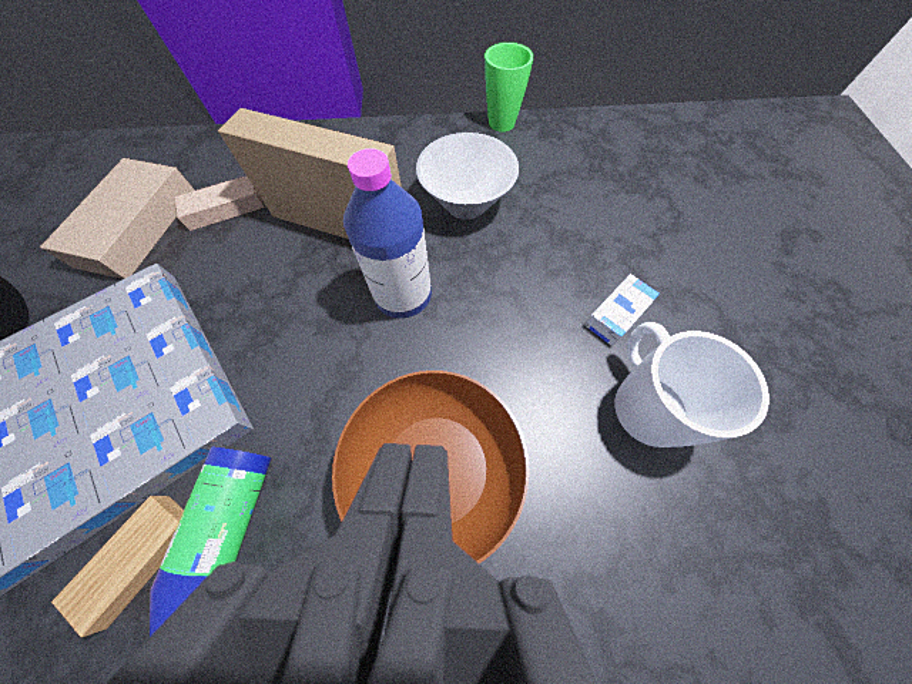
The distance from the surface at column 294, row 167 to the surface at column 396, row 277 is 174 mm.
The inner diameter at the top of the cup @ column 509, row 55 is 57 mm.
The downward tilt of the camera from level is 65°.
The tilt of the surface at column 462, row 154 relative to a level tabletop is 60°.
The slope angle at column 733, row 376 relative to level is 89°.
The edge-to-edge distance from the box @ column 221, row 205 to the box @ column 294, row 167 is 20 mm.
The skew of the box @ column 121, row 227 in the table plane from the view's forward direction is 15°.
